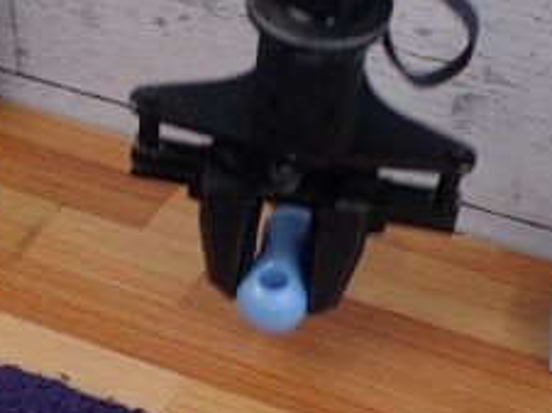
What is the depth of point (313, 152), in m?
0.430
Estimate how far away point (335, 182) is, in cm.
45.0
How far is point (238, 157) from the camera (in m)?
0.445
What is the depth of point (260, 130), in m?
0.427
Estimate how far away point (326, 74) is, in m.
0.408
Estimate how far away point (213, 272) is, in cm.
47.2
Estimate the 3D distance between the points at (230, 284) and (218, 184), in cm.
4.3
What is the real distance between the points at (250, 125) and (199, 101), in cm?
2.2
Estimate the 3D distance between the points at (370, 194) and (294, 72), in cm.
5.0
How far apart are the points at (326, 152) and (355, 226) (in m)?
0.026
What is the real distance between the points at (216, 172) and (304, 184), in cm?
2.7
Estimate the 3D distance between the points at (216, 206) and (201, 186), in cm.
0.8
